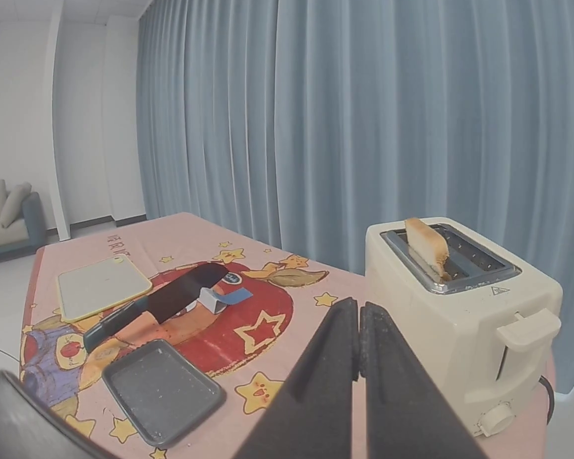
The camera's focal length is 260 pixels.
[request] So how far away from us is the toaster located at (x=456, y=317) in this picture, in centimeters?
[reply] 14.9
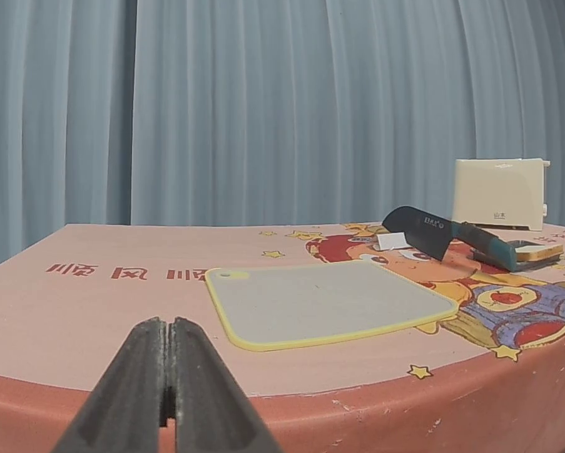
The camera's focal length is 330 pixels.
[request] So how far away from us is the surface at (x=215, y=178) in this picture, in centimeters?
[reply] 119.4
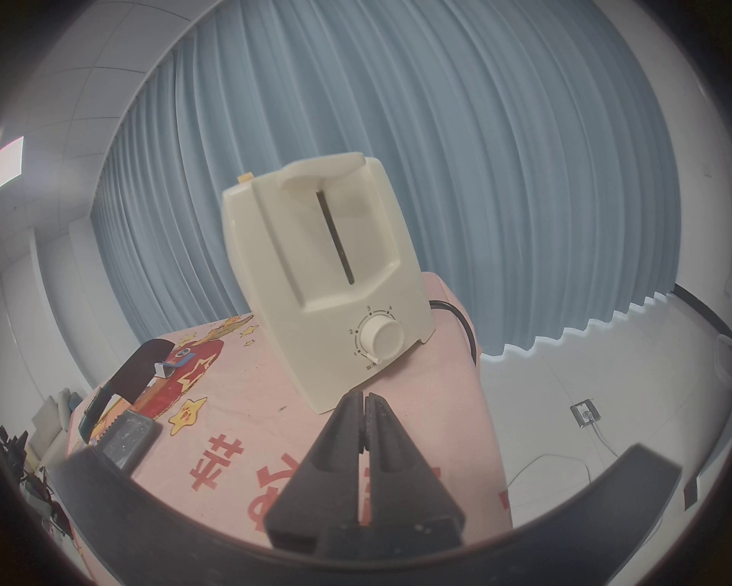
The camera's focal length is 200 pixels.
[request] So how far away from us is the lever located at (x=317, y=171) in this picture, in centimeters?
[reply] 8.5
